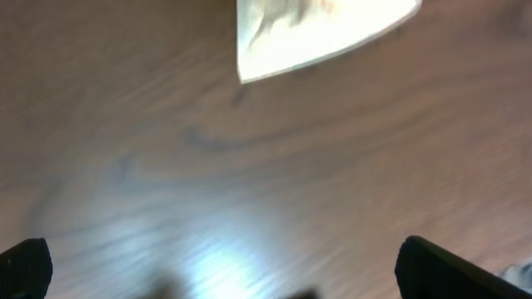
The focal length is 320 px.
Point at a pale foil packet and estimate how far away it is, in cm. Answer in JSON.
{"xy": [310, 15], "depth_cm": 23.9}
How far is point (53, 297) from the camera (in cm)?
30.3
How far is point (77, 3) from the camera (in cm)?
26.6
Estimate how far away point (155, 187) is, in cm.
29.3
